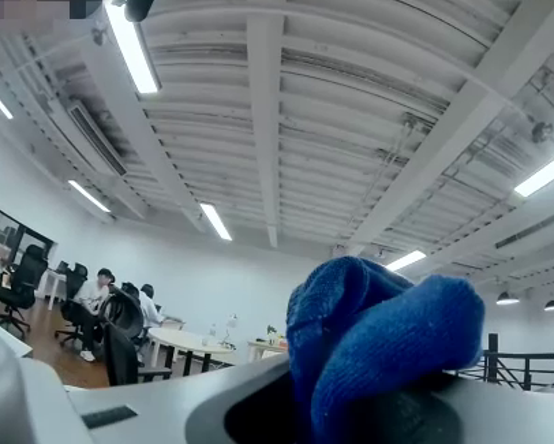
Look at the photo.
Need depth of the bunched blue cloth at column 367, row 351 from the camera. Report lengths in m. Tell me briefly. Write "n/a" for anything that's not in the picture.
About 0.06 m from the camera.
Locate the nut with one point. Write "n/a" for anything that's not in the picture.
n/a
